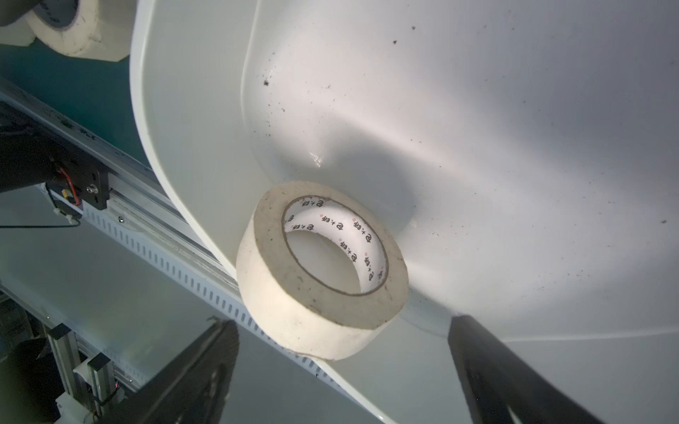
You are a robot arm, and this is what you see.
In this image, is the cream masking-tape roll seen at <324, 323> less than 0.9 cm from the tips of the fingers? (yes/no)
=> no
